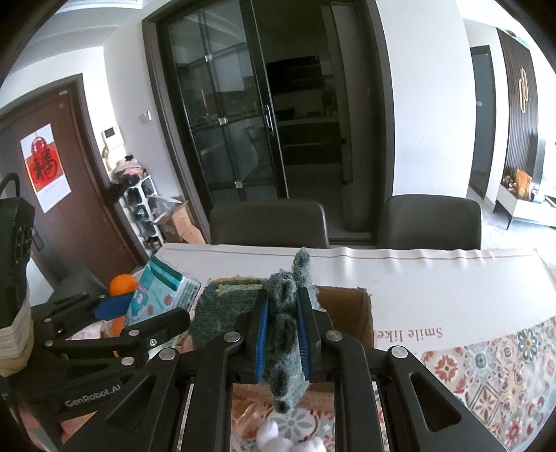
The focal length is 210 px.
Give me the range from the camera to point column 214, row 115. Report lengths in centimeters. 127.7
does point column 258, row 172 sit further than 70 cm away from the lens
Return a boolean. True
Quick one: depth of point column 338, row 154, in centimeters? 285.6
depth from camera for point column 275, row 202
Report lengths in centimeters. 60.3
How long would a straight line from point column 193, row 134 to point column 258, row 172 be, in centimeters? 60.6
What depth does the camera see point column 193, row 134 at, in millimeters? 1396
